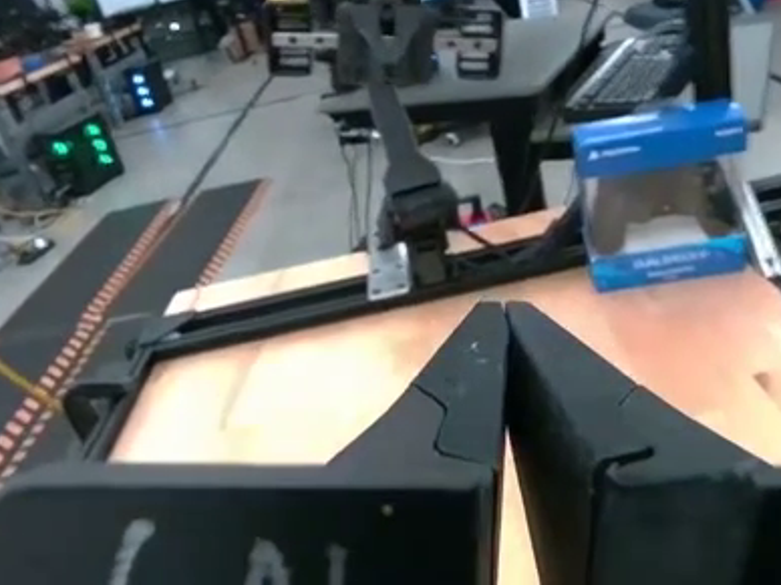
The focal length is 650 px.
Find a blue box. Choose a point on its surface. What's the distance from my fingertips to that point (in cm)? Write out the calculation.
Where the fingertips would meet: pixel (502, 343), depth ≈ 11.0 cm
Blue box: pixel (653, 165), depth ≈ 67.8 cm
Ahead = object depth − fingertip depth = 67.8 − 11.0 = 56.8 cm
Right of the fingertips ≈ 21.0 cm
Down from the fingertips ≈ -8.6 cm
Distance = √(ahead² + right² + down²) = √(56.8² + 21.0² + (-8.6)²) = 61.2 cm
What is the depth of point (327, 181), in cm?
370.6
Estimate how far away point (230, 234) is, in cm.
332.5
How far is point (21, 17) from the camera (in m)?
4.867
